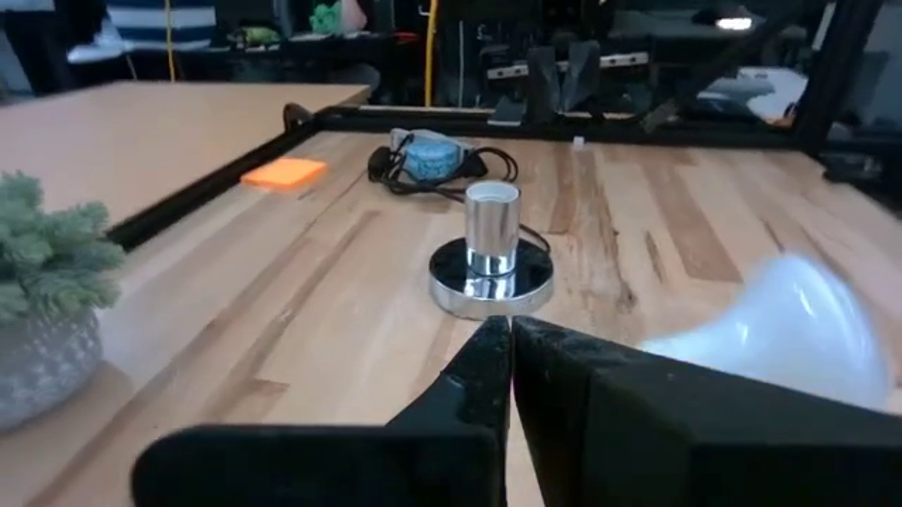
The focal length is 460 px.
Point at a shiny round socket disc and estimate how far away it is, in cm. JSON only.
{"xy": [474, 296], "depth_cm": 32.6}
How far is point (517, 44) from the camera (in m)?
0.51
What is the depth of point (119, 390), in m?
0.27
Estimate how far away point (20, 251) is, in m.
0.21
